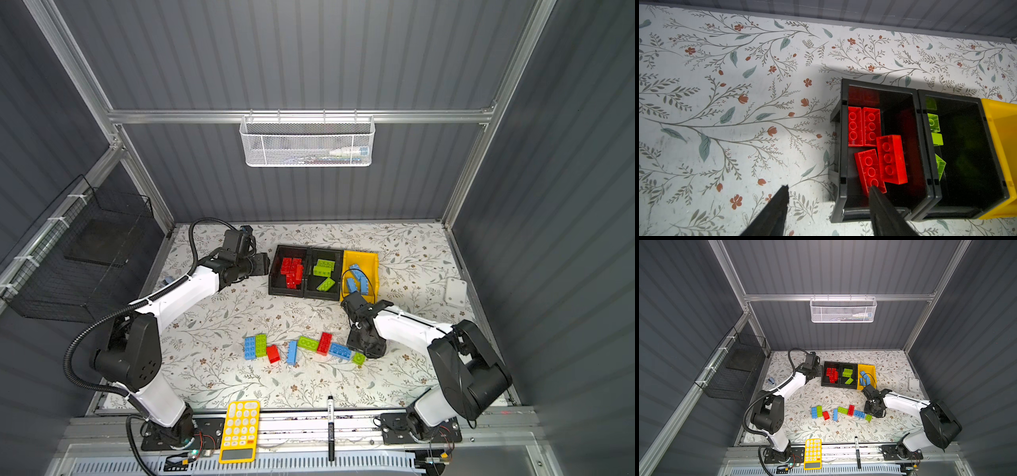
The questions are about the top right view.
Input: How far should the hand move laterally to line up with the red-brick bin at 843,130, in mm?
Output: Right by 20 millimetres
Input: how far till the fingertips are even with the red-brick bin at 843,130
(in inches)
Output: 3.1 inches
